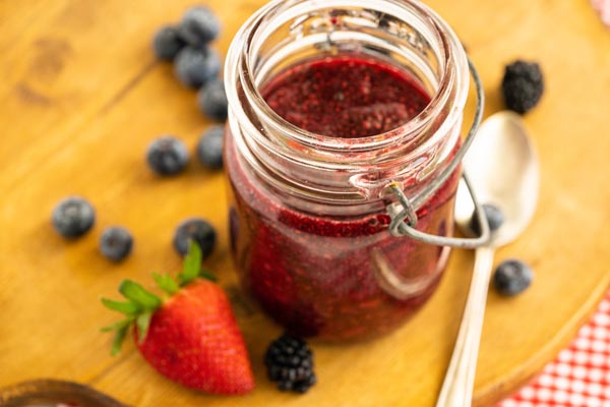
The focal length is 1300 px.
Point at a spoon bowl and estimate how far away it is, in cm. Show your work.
Pixel: (501, 176)
Edge pixels: (496, 246), (505, 111)
Size in pixels = sqrt((505 - 496)^2 + (246 - 111)^2) = 135 px
Real size ≈ 5.1 cm
Distance from the camera = focal length * real size / size in pixels = 1300 * 5.1 / 135 = 49.1 cm
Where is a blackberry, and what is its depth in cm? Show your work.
Pixel: (290, 364)
Edge pixels: (278, 338), (304, 392)
Size in pixels = sqrt((304 - 278)^2 + (392 - 338)^2) = 60 px
Real size ≈ 2.1 cm
Distance from the camera = focal length * real size / size in pixels = 1300 * 2.1 / 60 = 45.5 cm
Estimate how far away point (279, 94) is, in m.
0.427
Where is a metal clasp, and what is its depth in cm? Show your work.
Pixel: (410, 207)
Edge pixels: (420, 239), (479, 76)
Size in pixels = sqrt((479 - 420)^2 + (239 - 76)^2) = 173 px
Real size ≈ 5.2 cm
Distance from the camera = focal length * real size / size in pixels = 1300 * 5.2 / 173 = 39.1 cm
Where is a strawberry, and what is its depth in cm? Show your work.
Pixel: (185, 330)
Edge pixels: (124, 281), (250, 389)
Size in pixels = sqrt((250 - 124)^2 + (389 - 281)^2) = 166 px
Real size ≈ 5.6 cm
Distance from the camera = focal length * real size / size in pixels = 1300 * 5.6 / 166 = 43.9 cm
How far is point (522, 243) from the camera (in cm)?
48.4
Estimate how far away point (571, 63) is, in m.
0.517
